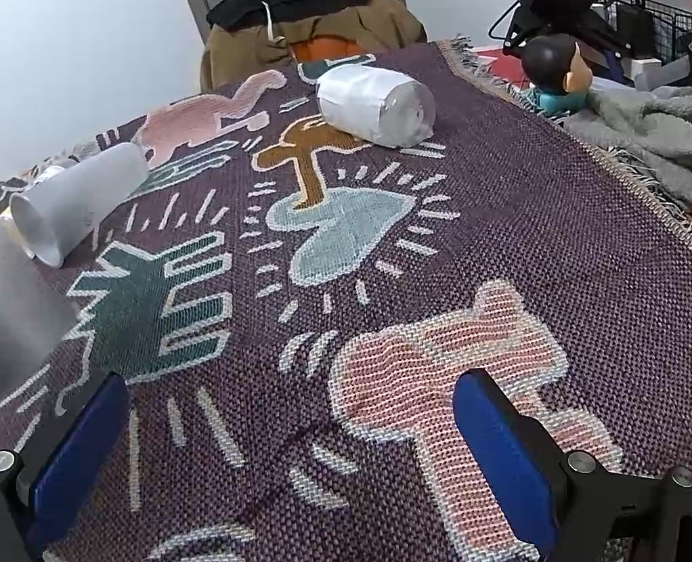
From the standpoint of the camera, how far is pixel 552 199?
26.4 cm

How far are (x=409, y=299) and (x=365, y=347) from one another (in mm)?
43

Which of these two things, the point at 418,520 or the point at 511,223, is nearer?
the point at 418,520

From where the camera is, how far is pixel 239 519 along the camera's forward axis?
0.156 meters

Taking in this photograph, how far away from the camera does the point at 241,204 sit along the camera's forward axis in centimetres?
34.7

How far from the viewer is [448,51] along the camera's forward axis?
1.616 feet

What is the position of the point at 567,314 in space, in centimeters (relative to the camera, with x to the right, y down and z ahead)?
(12.0, 1.9, 20.1)

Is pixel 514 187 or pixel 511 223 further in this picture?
pixel 514 187

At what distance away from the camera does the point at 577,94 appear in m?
0.320

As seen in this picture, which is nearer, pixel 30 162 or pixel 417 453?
pixel 417 453

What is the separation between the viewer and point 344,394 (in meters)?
0.191

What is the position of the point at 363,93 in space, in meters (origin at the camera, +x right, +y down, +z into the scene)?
(0.019, -0.158, 0.330)

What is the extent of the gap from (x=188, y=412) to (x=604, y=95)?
0.422 m

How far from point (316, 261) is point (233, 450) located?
0.135 m

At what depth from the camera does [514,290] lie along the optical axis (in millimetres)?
215

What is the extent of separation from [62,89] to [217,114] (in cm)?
151.5

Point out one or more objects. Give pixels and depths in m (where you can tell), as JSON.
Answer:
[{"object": "patterned rug", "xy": [418, 232], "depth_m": 0.275}, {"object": "grey towel", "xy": [661, 144]}]

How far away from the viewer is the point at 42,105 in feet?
4.594
